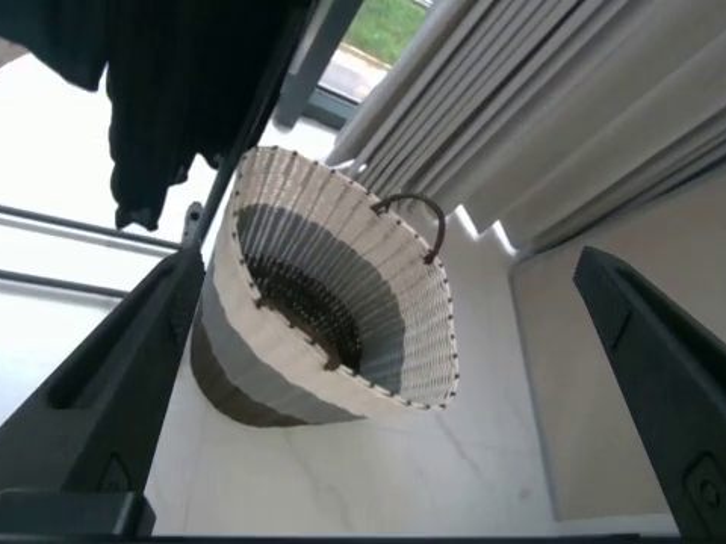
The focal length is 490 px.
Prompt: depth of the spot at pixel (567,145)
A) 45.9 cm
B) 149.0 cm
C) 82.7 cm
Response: B)

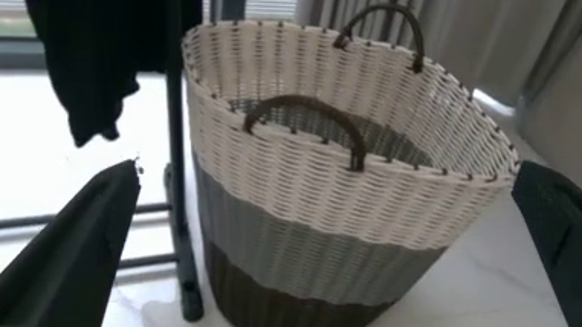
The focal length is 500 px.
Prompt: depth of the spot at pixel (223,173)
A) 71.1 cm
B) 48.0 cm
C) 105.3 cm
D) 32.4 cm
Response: A)

